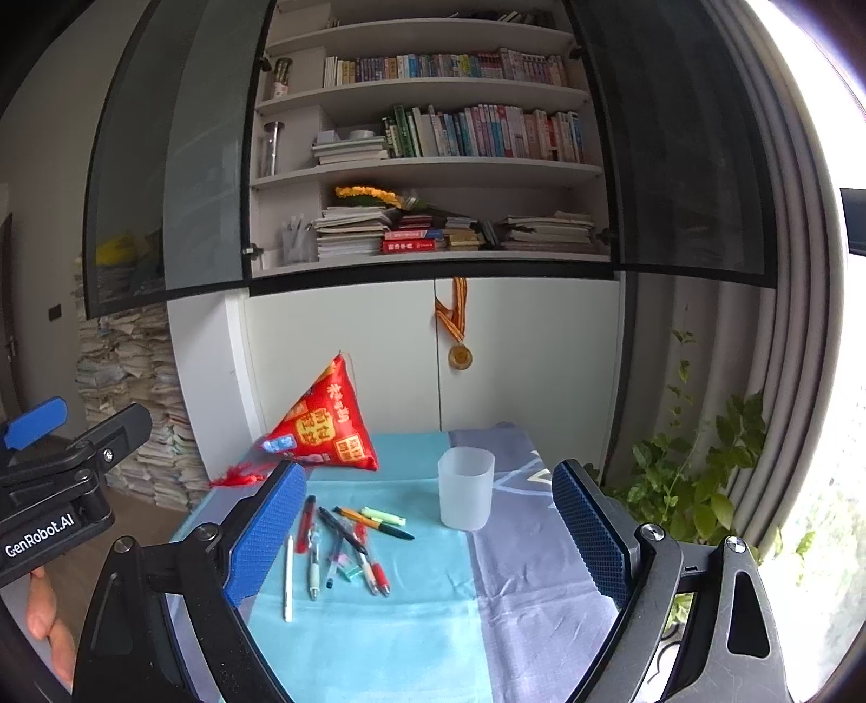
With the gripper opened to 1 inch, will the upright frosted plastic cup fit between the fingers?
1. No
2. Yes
1. No

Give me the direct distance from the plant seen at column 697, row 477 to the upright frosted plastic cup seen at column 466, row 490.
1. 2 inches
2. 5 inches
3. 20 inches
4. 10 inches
3. 20 inches

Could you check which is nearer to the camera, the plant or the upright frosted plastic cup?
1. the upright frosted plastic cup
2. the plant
1. the upright frosted plastic cup

